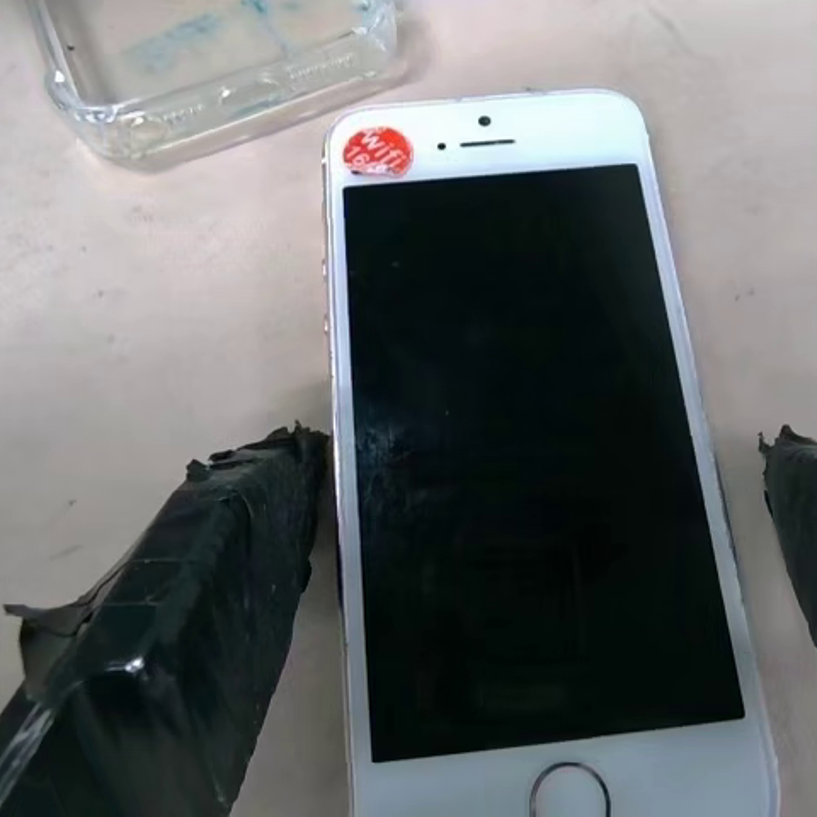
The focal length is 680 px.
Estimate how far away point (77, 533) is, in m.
0.103
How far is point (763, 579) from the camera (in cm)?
10.0
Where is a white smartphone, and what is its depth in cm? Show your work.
Pixel: (518, 458)
Opposite edges: (336, 468), (712, 451)
Size in pixels = sqrt((712 - 336)^2 + (468 - 451)^2) = 376 px
Actual size: about 5.6 cm
Distance = focal length * actual size / size in pixels = 680 * 5.6 / 376 = 10.1 cm
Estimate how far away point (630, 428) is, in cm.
10.1
